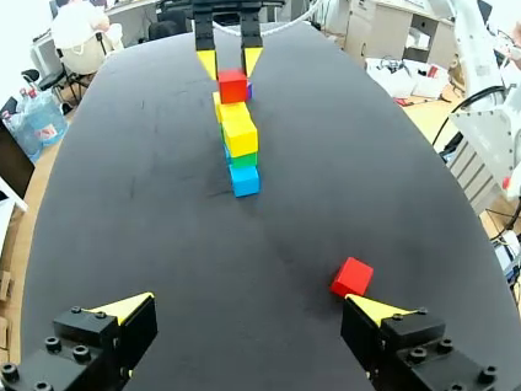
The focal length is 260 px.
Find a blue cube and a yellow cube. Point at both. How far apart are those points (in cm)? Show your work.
Blue cube: at (245, 178), depth ≈ 30.1 cm
Yellow cube: at (240, 130), depth ≈ 26.0 cm
Gap across the image ≈ 4.6 cm
Depth gap = 30.1 − 26.0 = 4.1 cm
Distance = √(gap across the image² + depth gap²) = √(4.6² + 4.1²) = 6.2 cm
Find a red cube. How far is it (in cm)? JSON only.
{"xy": [352, 280], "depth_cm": 22.7}
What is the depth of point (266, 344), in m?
0.22
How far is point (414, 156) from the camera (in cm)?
35.5
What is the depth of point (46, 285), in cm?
25.5
